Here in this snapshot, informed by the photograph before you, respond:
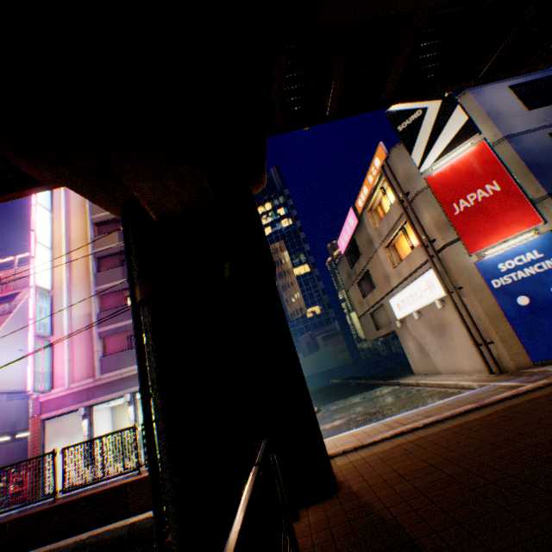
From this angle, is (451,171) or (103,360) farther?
(103,360)

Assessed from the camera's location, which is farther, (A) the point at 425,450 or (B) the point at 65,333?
(B) the point at 65,333

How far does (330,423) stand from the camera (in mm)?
12961

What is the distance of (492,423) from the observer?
5902mm

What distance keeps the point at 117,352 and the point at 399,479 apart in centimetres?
1883

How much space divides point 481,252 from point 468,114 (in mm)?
6269

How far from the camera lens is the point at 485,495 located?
11.8 feet

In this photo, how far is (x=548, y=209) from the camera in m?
10.5

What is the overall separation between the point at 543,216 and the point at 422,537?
40.9 feet

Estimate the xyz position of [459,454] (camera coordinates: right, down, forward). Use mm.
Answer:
(3268, 3192, 4922)

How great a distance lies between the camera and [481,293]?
11.8 metres

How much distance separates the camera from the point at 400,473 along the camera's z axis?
4.92m

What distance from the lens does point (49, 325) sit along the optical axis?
18844mm

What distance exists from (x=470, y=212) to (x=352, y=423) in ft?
34.3

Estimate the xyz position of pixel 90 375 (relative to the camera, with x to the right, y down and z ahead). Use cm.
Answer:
(-1216, 655, 1814)

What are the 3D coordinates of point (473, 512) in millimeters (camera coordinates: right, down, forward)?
(2388, 2857, 3330)

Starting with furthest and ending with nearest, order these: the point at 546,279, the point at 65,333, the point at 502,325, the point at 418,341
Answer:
the point at 65,333 → the point at 418,341 → the point at 502,325 → the point at 546,279

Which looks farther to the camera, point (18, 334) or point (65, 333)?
point (18, 334)

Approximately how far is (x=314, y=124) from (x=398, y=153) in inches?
312

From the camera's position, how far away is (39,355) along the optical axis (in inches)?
683

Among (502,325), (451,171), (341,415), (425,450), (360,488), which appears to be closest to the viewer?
(360,488)

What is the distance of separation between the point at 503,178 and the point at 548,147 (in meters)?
2.15

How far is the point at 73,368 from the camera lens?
722 inches
